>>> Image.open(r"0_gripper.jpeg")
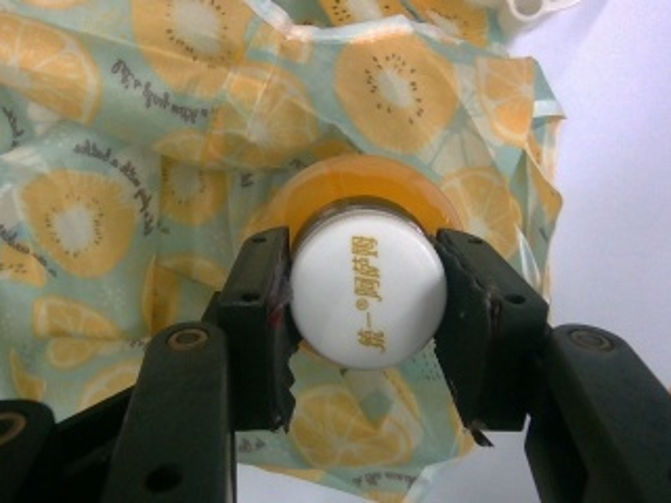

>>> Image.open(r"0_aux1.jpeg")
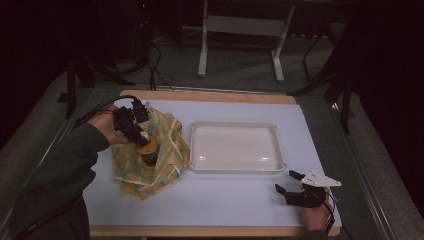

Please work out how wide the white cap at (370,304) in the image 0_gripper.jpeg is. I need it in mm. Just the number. 31
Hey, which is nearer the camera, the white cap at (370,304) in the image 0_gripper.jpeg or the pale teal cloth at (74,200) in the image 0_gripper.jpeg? white cap
